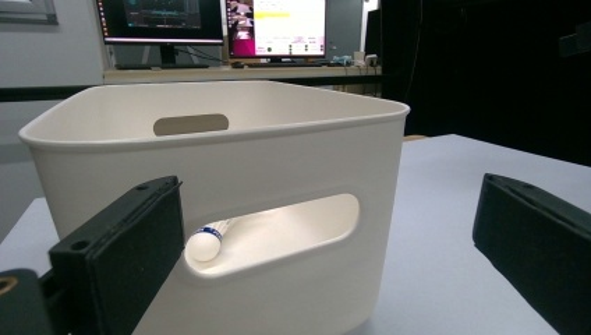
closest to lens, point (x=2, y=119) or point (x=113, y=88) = point (x=113, y=88)
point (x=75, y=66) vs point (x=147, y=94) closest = point (x=147, y=94)
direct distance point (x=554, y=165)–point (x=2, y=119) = 1.65 m
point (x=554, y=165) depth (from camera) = 0.52 m
